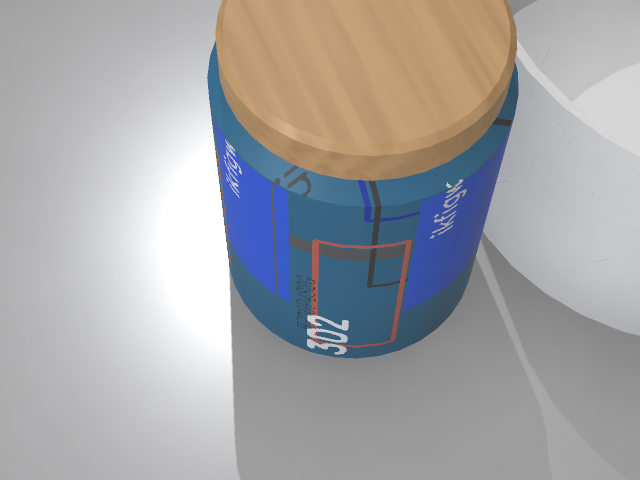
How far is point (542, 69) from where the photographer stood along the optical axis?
0.428m

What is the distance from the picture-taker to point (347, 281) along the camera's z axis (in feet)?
1.046

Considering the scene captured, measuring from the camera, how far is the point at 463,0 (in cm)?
29.2

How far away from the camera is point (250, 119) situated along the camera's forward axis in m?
0.279

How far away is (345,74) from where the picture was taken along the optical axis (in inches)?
10.98

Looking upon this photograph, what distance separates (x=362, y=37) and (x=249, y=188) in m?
0.050

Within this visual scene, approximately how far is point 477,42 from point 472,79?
0.039 ft

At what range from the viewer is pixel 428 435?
35.9 cm

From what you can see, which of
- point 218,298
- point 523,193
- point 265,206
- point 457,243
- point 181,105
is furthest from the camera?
point 181,105

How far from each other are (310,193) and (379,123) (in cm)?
2.7

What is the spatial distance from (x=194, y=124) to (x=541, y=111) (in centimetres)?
14.9

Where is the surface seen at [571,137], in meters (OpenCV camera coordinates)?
(0.070, -0.029, 0.313)

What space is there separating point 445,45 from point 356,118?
0.033 m

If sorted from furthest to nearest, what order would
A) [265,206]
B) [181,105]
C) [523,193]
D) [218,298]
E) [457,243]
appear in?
1. [181,105]
2. [218,298]
3. [523,193]
4. [457,243]
5. [265,206]

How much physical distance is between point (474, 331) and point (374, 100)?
5.00 inches

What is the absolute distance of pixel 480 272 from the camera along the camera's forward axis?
1.274 feet

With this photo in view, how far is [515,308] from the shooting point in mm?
382

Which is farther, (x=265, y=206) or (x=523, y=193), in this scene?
(x=523, y=193)

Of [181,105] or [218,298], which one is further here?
[181,105]

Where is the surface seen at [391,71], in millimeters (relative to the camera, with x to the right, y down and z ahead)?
(18, -42, 280)

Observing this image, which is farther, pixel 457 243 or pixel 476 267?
pixel 476 267

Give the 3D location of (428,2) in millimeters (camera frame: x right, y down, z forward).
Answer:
(28, -62, 291)

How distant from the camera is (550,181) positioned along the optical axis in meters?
0.336
